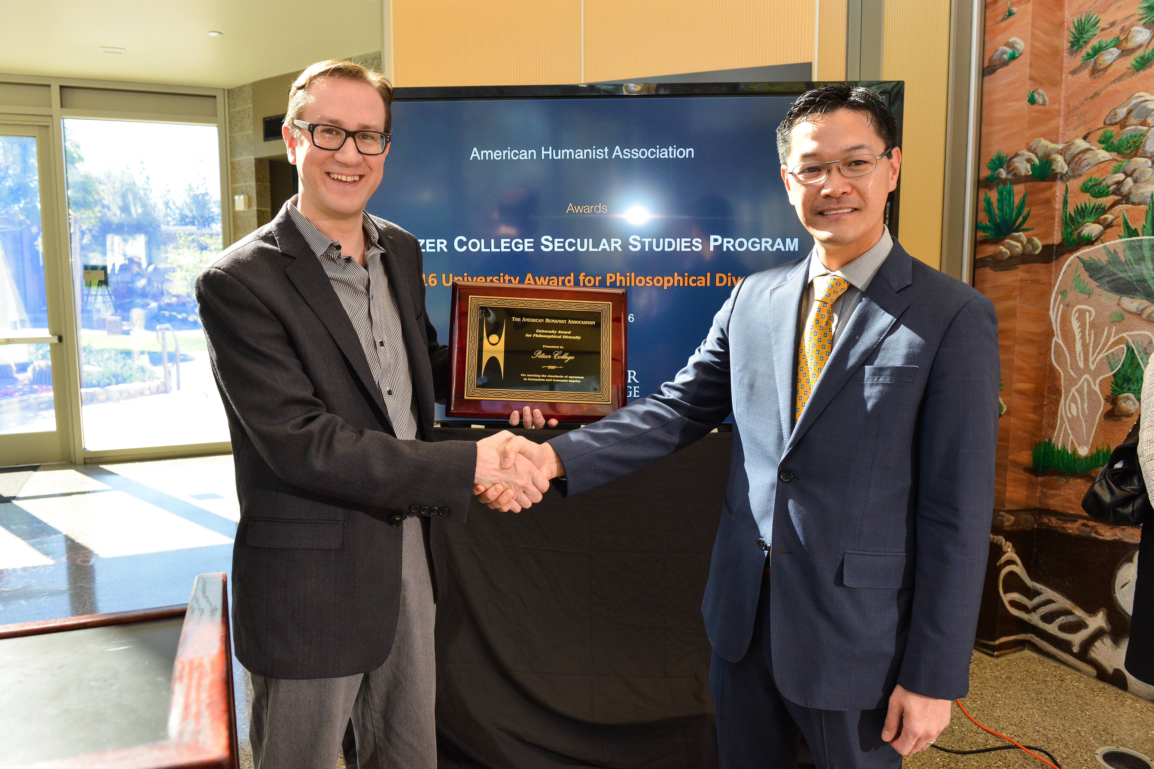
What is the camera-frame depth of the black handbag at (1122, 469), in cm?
192.9
